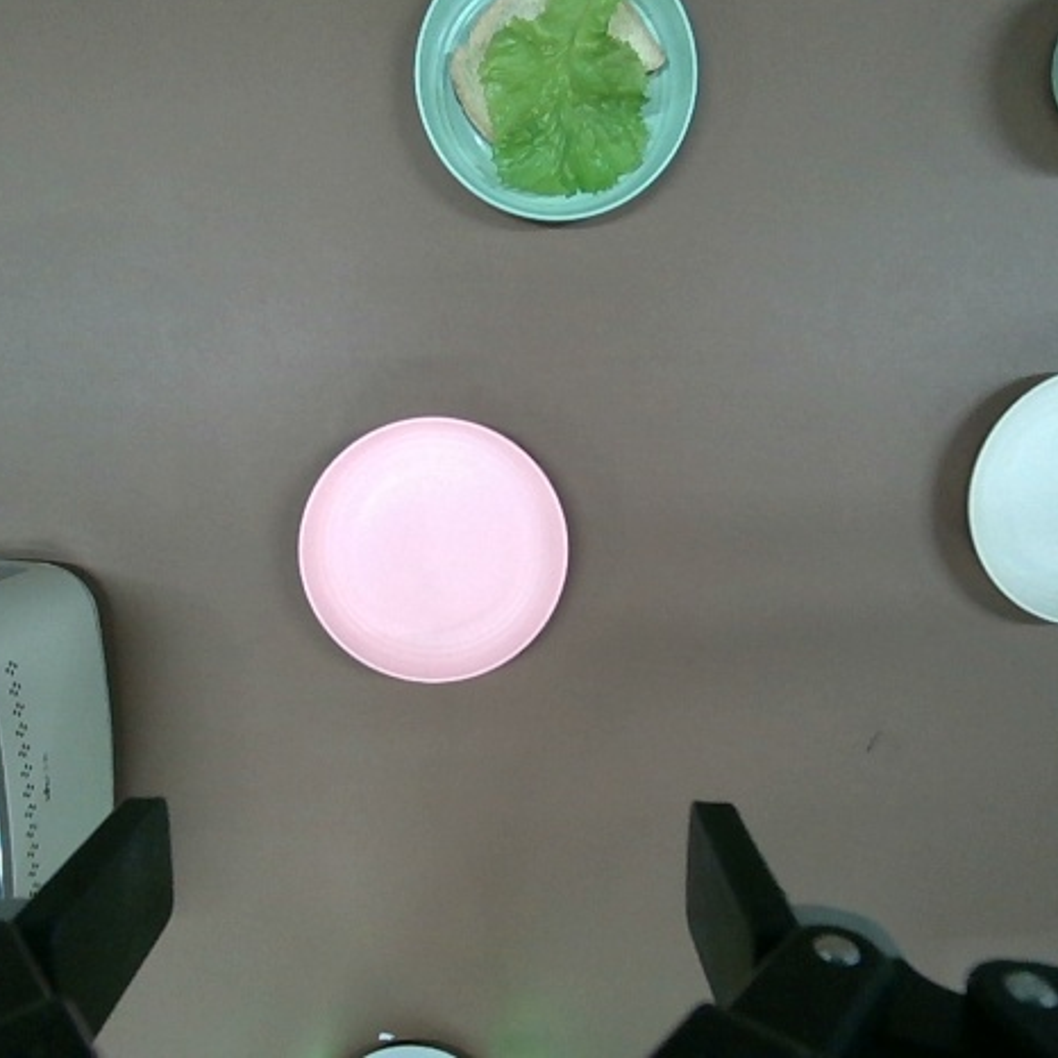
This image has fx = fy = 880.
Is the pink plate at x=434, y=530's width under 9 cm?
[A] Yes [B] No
B

